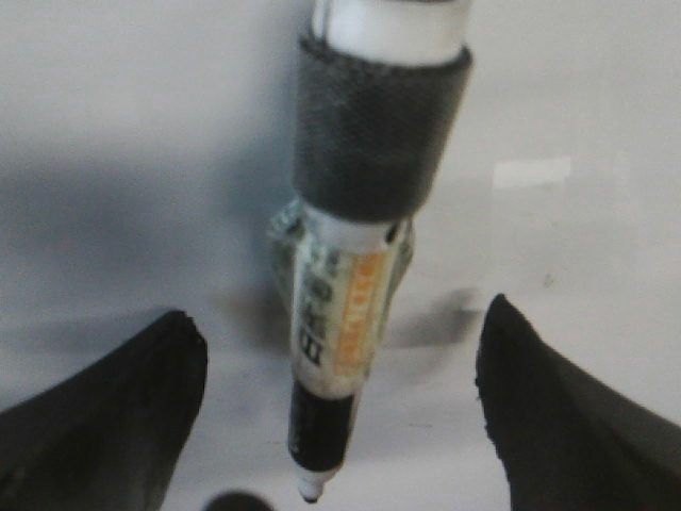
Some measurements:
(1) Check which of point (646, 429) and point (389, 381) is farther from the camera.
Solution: That would be point (389, 381).
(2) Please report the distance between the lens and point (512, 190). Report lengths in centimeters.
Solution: Around 11.4 centimeters.
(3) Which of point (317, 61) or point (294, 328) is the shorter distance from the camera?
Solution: That would be point (317, 61).
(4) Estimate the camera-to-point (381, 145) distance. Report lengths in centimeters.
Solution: Close to 7.0 centimeters.
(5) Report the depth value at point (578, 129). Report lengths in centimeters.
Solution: 10.5 centimeters or so.
